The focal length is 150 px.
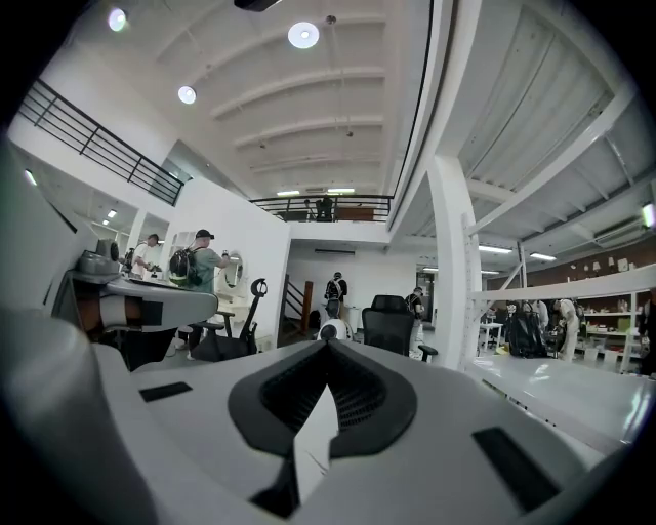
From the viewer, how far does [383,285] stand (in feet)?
14.40

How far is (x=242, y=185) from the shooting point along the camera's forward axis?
615.9cm

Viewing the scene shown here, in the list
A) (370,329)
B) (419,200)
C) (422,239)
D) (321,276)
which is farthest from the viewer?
(321,276)

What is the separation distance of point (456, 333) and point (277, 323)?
2.07 m

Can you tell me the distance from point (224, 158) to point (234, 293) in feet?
20.41

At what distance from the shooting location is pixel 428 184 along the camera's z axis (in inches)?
57.03

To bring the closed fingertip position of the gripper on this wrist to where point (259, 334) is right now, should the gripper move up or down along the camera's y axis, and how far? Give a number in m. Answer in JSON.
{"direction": "down", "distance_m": 0.867}

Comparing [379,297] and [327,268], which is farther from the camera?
[327,268]

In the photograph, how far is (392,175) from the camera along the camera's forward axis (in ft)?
14.49

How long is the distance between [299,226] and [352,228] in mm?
1368

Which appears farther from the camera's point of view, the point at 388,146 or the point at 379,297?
the point at 388,146

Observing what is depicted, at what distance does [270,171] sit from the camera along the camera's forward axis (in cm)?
602.4

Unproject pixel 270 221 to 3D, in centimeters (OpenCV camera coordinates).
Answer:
(-98.1, -67.9, 233.9)

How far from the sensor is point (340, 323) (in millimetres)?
1452

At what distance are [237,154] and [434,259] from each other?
347.11 inches

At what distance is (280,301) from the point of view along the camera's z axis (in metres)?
2.12

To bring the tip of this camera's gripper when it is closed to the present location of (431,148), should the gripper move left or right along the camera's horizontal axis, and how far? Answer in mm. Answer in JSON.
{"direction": "right", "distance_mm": 939}

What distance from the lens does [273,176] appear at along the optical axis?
635.8cm

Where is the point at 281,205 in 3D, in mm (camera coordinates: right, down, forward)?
(-1542, -1817, 4490)

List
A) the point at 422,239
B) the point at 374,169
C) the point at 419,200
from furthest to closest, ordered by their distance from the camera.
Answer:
the point at 374,169, the point at 422,239, the point at 419,200

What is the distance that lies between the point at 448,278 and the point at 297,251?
4.49m

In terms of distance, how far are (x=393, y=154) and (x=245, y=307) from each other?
494.4cm

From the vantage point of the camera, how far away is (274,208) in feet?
14.96

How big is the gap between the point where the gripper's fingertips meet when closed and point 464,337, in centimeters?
115.4

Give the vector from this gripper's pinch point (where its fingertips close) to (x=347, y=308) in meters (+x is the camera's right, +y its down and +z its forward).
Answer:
(0.480, 1.183, 4.122)

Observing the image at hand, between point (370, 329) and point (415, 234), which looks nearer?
point (370, 329)

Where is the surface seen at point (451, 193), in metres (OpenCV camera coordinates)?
(0.940, -0.555, 0.965)
